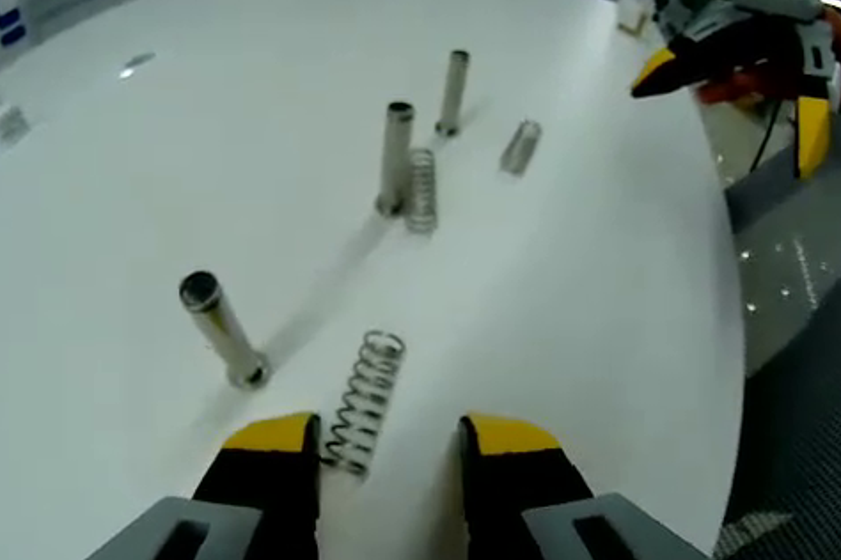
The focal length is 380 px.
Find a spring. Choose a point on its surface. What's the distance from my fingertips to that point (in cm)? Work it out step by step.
Where the fingertips would meet: at (394, 417), depth ≈ 11.6 cm
Spring: at (364, 399), depth ≈ 12.8 cm
Forward = object depth − fingertip depth = 12.8 − 11.6 = 1.2 cm
Right of the fingertips ≈ -1.0 cm
Down from the fingertips ≈ -0.1 cm
Straight-line distance = √(forward² + right² + down²) = √(1.2² + (-1.0)² + (-0.1)²) = 1.6 cm
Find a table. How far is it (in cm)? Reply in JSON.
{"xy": [77, 162], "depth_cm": 20.7}
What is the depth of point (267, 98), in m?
0.263
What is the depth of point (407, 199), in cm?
19.0
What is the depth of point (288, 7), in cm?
45.2
